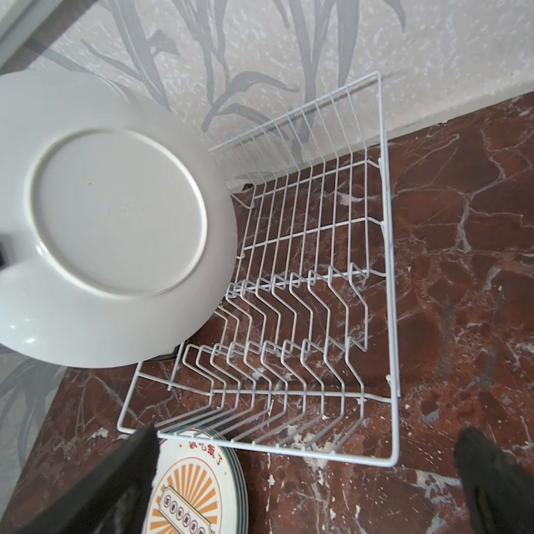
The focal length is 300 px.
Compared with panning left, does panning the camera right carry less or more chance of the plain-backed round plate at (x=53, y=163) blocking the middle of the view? less
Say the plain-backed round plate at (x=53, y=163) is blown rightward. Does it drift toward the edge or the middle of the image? the middle
